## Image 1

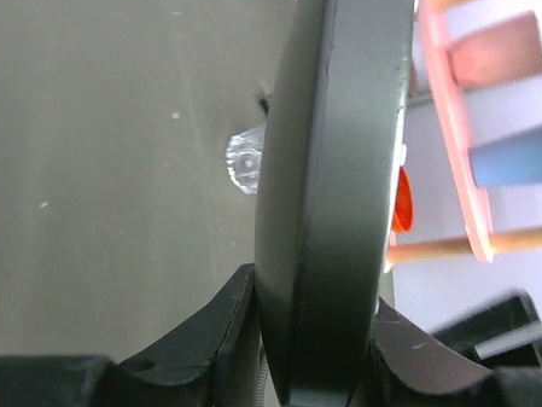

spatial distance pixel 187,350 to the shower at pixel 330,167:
3.7cm
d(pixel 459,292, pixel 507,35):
47.0cm
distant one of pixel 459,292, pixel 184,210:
pixel 459,292
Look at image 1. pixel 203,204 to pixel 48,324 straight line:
18.3cm
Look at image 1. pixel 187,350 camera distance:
7.7cm
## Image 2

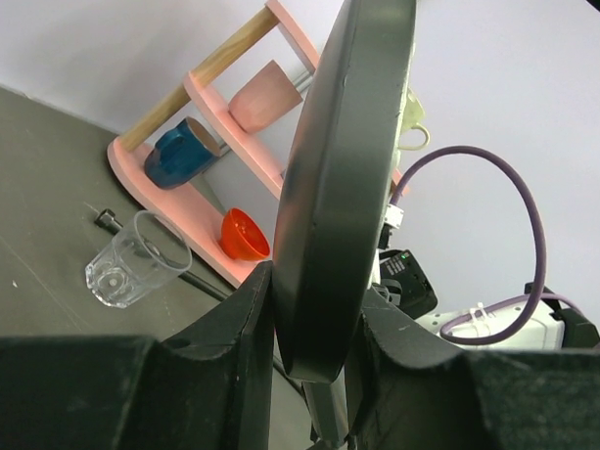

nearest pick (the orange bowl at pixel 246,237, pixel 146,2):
pixel 146,2
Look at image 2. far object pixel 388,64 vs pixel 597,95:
pixel 597,95
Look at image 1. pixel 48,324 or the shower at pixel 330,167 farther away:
pixel 48,324
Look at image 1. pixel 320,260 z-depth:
7.1cm
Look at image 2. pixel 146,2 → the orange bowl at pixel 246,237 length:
41.2cm
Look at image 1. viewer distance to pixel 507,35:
59.1cm
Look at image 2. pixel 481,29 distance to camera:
86.7cm
